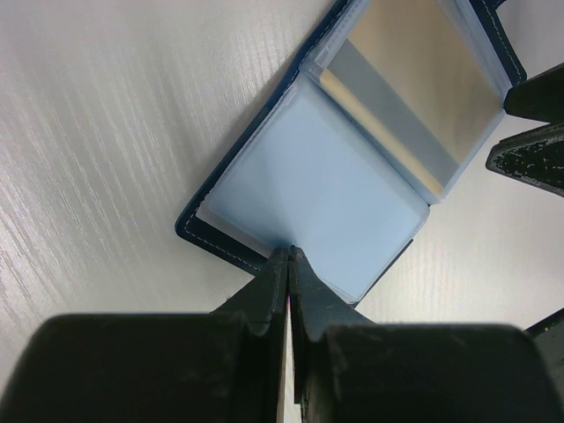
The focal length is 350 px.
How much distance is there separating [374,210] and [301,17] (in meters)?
0.084

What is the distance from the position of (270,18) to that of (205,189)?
6.6 cm

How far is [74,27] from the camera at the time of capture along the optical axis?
10.1 cm

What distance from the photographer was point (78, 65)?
105mm

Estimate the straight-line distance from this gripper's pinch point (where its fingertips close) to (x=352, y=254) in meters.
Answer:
0.032

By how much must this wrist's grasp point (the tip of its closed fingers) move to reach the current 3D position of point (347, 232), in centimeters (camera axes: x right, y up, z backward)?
(2.7, 1.0, -0.6)

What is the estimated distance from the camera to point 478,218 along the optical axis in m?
0.201

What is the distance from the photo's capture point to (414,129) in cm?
14.9

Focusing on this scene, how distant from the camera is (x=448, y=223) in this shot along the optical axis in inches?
7.58

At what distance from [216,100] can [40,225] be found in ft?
0.241

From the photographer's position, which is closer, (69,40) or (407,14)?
(69,40)

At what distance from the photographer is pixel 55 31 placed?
0.327ft

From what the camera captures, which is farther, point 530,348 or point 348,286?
point 348,286

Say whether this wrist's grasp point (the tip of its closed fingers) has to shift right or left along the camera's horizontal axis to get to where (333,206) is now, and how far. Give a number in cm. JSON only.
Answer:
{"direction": "right", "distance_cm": 1.9}

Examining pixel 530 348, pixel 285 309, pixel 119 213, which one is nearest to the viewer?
pixel 530 348

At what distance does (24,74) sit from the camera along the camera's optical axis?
0.100 metres

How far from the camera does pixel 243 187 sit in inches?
5.16

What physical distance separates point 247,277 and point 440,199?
0.100m

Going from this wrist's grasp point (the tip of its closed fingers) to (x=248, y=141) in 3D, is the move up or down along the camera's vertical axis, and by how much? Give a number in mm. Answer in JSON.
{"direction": "up", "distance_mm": 46}

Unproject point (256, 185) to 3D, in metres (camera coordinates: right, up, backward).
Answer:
(-0.012, 0.010, -0.132)

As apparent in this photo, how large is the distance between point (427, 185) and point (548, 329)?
21.5 cm

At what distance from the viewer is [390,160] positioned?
0.500 ft

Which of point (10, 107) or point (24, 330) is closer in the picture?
point (10, 107)

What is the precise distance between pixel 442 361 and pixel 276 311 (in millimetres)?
53

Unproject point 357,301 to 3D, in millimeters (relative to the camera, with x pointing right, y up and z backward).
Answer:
(37, -46, -178)

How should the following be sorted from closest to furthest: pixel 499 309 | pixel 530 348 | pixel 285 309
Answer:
1. pixel 530 348
2. pixel 285 309
3. pixel 499 309

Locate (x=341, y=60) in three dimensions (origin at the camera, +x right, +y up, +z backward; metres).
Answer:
(0.020, 0.056, -0.126)
